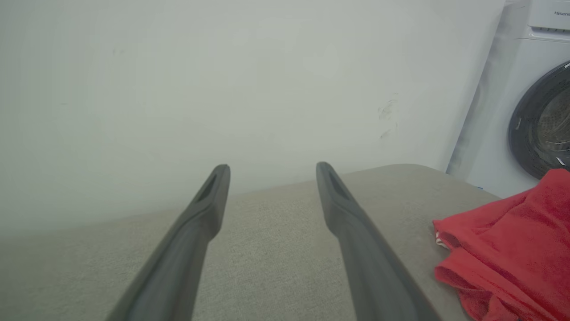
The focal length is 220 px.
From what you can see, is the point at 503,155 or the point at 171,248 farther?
the point at 503,155

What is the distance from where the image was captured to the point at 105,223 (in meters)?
0.341

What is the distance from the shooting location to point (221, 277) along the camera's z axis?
0.248 m

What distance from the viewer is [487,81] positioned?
898 millimetres

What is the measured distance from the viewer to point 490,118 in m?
0.885

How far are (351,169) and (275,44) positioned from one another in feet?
1.576

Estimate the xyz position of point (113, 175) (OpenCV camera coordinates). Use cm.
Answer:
(-37.3, 4.9, 46.9)

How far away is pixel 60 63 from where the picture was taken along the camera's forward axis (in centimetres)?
37.3

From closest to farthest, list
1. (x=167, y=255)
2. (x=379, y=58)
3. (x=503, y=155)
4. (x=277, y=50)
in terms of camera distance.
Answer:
(x=167, y=255) < (x=277, y=50) < (x=379, y=58) < (x=503, y=155)

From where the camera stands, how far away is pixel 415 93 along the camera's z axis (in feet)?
2.593

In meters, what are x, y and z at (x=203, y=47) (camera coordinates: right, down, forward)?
(-0.170, -0.225, 0.461)

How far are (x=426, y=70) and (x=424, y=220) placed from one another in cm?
65.3

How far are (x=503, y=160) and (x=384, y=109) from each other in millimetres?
637

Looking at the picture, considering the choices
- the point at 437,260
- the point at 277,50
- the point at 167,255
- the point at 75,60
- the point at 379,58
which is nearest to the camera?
the point at 167,255

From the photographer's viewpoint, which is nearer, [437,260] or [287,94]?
[437,260]

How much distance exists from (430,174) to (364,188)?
223mm

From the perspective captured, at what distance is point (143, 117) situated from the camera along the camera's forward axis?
0.457m

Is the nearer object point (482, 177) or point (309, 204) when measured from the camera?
point (309, 204)

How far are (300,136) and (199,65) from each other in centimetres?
31.8

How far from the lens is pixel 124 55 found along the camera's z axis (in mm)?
409

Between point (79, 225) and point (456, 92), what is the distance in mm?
1334

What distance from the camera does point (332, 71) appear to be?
2.013ft

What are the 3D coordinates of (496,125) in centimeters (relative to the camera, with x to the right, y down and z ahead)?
(87.8, -11.5, 86.8)
